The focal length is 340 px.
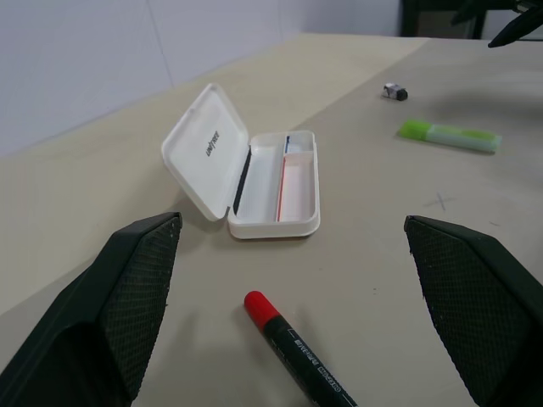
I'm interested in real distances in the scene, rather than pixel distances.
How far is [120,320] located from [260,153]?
13.86 inches

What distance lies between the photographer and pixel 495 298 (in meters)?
0.065

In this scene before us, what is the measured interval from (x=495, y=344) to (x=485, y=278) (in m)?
0.013

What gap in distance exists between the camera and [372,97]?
523mm

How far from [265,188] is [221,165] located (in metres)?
0.052

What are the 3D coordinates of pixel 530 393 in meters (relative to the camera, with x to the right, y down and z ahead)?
(0.046, 0.033, 0.058)

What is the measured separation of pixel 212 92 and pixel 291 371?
0.280m

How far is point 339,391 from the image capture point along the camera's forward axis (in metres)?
0.166

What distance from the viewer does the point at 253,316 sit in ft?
0.696

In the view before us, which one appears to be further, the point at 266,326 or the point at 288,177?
the point at 288,177

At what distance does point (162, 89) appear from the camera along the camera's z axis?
0.691 m

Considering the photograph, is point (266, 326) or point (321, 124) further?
point (321, 124)

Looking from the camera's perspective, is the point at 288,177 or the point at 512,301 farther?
the point at 288,177

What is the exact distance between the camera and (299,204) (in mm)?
310

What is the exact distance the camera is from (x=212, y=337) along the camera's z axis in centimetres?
20.7

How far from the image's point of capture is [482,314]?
0.223 feet

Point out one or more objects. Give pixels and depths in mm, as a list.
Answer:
- open pencil case (255,170): 371 mm

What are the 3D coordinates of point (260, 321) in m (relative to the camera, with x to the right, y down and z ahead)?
(-0.006, 0.072, 0.205)
